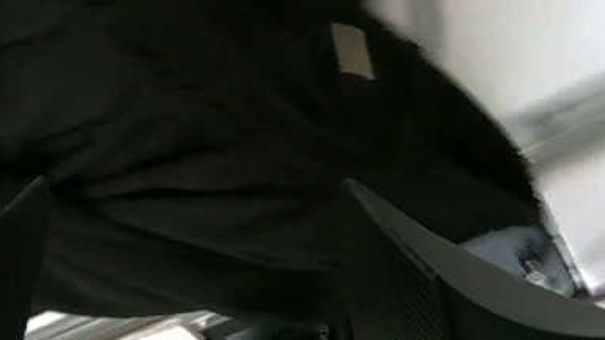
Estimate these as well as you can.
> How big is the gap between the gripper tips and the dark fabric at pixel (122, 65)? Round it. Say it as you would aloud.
eleven centimetres
